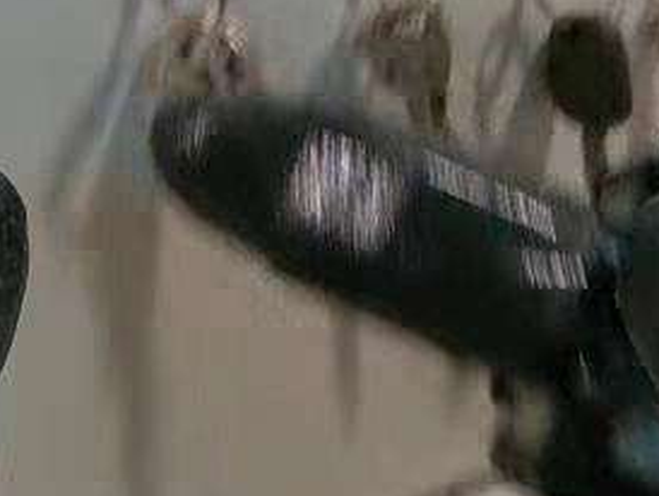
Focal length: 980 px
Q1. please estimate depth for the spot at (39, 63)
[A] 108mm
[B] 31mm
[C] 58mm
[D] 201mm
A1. [D]

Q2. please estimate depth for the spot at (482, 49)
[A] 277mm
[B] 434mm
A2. [A]

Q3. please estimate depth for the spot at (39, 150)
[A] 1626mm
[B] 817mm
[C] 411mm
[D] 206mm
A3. [D]

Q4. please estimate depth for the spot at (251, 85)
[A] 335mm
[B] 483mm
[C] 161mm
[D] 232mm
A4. [D]

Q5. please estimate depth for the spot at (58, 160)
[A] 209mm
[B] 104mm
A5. [A]

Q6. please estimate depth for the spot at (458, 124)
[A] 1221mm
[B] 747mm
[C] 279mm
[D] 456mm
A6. [C]

